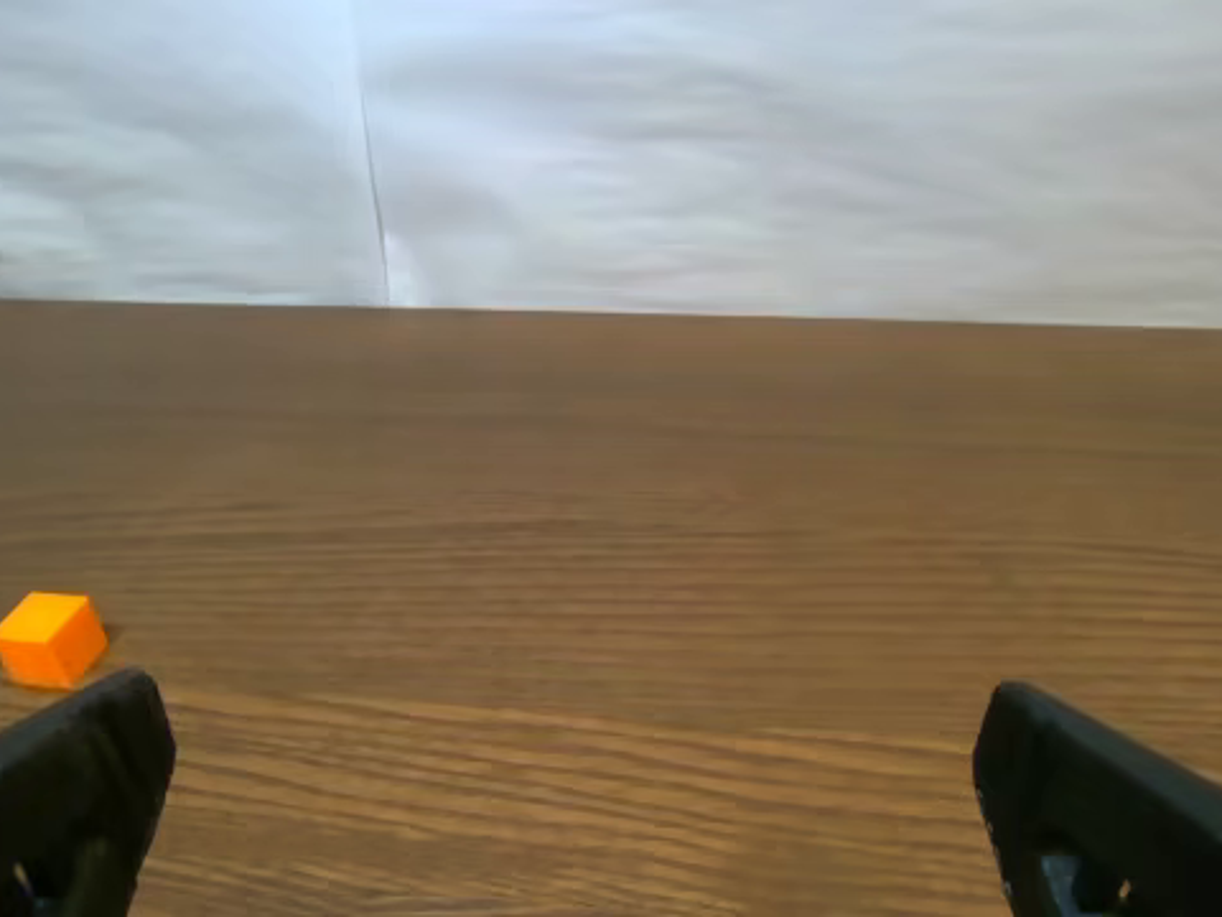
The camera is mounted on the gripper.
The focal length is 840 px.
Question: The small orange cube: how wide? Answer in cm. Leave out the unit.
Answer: 4.1

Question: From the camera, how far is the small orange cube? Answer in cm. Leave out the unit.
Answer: 32.1

